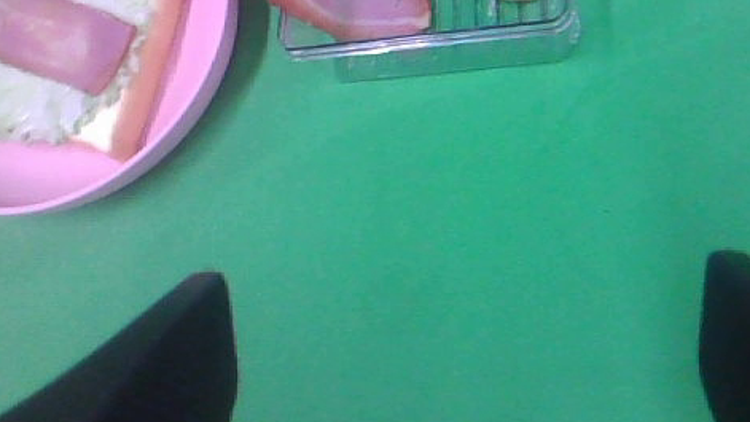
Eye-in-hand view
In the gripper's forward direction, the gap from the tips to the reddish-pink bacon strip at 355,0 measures 10.8 inches.
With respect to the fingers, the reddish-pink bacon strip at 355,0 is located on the left.
